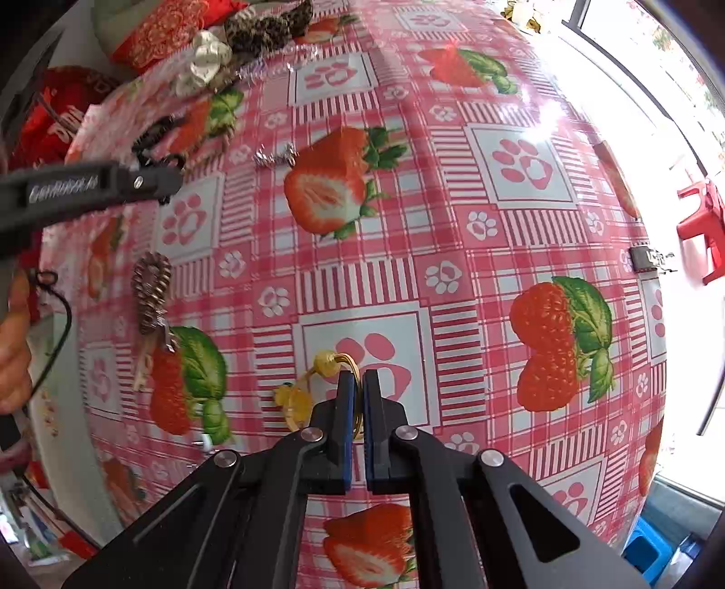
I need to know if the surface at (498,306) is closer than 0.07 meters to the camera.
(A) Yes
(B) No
B
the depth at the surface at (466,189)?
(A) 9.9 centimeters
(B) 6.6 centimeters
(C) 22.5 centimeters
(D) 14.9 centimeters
D
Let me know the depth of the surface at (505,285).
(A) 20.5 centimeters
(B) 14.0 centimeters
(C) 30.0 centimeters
B
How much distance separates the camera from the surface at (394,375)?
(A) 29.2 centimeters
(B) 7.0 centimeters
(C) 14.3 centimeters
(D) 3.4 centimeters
C
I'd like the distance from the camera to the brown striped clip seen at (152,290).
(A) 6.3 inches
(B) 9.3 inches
A
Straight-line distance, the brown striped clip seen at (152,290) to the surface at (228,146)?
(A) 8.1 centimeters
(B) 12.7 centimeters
B
